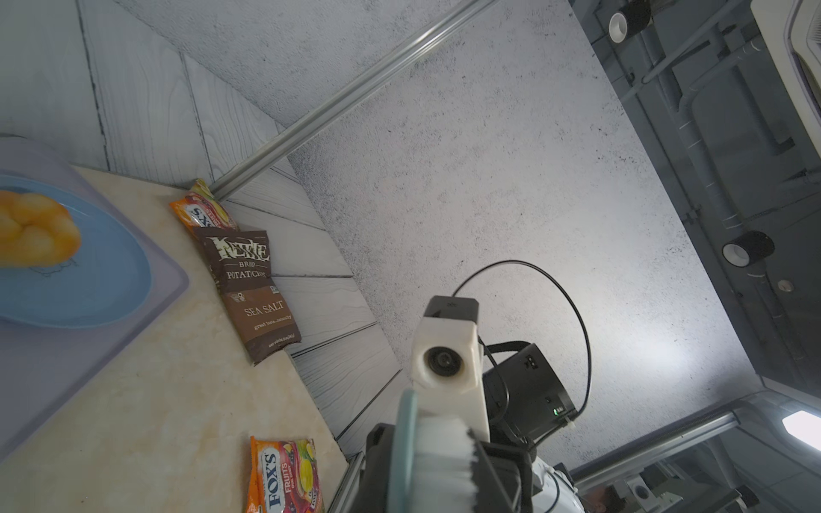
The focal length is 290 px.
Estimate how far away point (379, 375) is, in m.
0.845
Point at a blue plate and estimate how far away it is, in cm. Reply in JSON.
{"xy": [97, 293], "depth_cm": 37.2}
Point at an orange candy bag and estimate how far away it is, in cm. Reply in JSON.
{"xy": [284, 475], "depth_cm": 46.3}
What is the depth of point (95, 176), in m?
0.443
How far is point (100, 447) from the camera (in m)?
0.314
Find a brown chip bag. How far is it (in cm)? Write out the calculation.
Pixel: (248, 289)
Edges: (227, 228), (281, 350)
Size in the image = √((281 − 227)² + (350 − 228)²) = 133 px
Actual size ≈ 25.6 cm
Distance = focal length × actual size ÷ size in the image = 290 × 25.6 ÷ 133 = 55.8 cm
